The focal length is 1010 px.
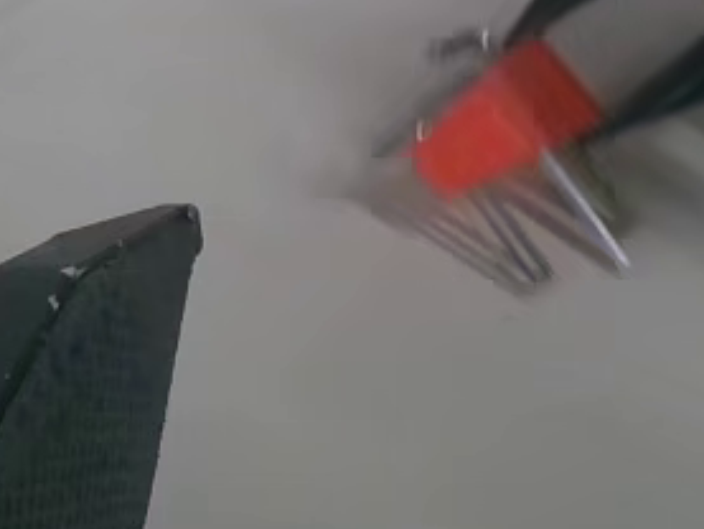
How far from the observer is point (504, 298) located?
0.231 metres

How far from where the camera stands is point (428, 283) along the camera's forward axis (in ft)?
0.767

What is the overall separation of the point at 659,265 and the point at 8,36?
186mm

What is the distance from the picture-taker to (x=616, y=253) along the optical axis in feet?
0.773

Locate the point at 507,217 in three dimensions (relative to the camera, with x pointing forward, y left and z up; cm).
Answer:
(24.2, -3.7, 1.1)

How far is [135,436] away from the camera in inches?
3.38

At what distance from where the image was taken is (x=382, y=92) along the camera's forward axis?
0.263 meters

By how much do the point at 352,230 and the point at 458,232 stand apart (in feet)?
0.084

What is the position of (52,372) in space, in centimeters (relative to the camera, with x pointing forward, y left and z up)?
(7.1, 2.0, -0.7)

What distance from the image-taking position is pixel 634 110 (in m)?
0.237

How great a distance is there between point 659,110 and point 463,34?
0.064 meters

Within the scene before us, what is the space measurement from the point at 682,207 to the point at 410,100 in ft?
0.247

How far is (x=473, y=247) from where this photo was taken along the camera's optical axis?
0.238 metres

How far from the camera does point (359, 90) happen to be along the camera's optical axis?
0.264 m

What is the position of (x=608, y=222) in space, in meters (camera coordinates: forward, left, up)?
(0.241, -0.062, 0.010)

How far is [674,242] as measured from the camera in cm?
23.6
